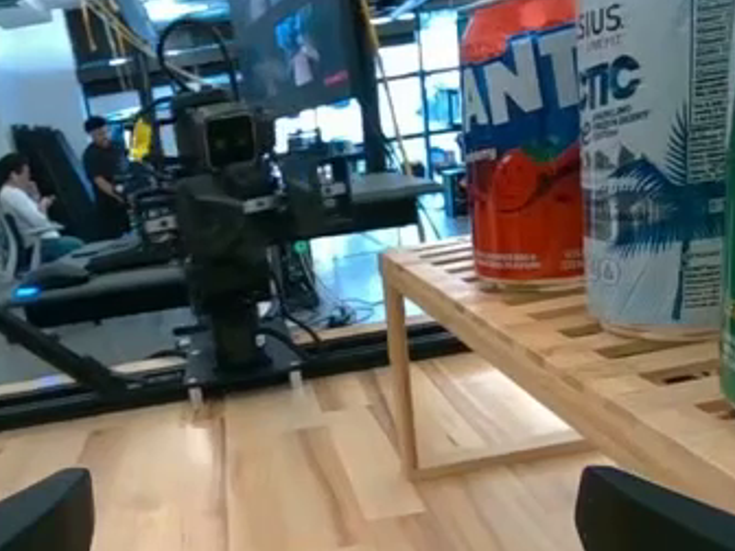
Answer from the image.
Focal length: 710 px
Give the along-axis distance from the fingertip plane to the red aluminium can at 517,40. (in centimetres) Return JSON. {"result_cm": 21.2}
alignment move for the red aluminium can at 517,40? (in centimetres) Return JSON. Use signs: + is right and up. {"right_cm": 8.4, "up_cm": 8.1}
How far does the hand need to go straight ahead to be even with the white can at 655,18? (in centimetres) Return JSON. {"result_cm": 12.8}
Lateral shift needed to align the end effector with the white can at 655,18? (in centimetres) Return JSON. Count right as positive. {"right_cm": 9.7}
